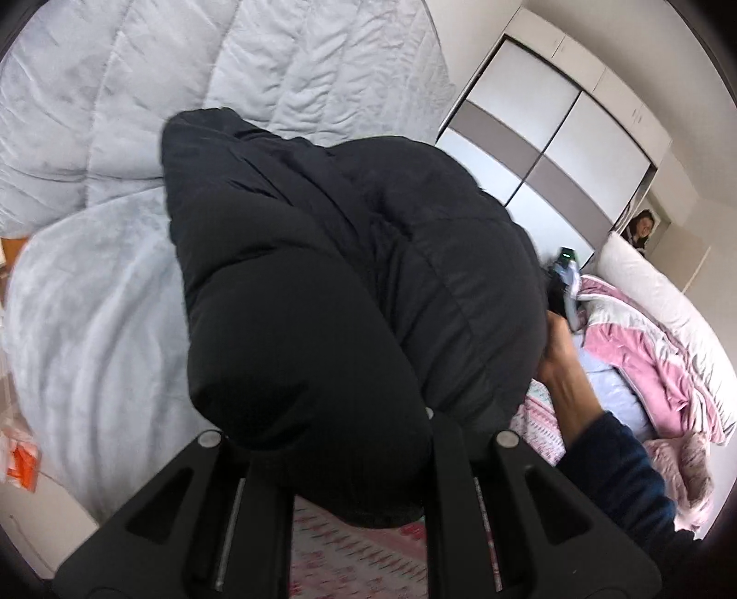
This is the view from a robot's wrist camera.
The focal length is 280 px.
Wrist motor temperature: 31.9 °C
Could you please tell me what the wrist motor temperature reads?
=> 31.9 °C
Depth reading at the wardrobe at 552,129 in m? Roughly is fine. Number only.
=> 1.6
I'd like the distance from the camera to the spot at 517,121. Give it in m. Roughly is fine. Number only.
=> 1.7
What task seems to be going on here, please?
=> Handling or folding a black padded garment
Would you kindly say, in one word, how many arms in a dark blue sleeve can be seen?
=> One
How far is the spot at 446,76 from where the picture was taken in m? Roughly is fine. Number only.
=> 1.0
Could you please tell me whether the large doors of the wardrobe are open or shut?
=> Shut
